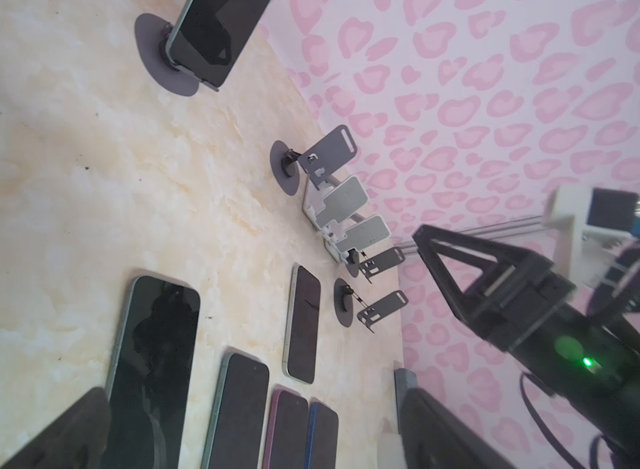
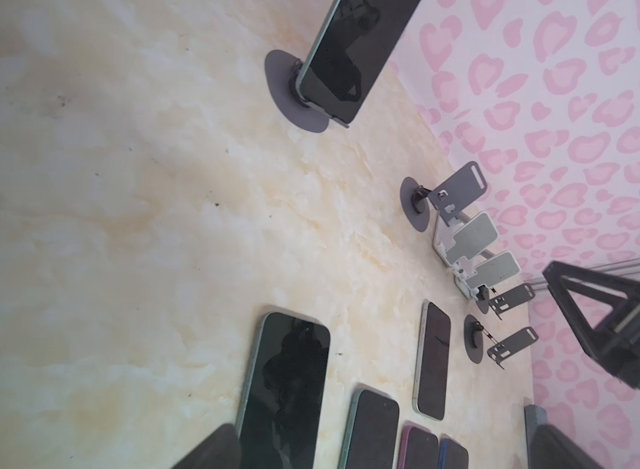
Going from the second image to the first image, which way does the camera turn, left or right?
Right
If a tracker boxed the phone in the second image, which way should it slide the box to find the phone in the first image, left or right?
Left
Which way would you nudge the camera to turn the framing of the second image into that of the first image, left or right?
Right
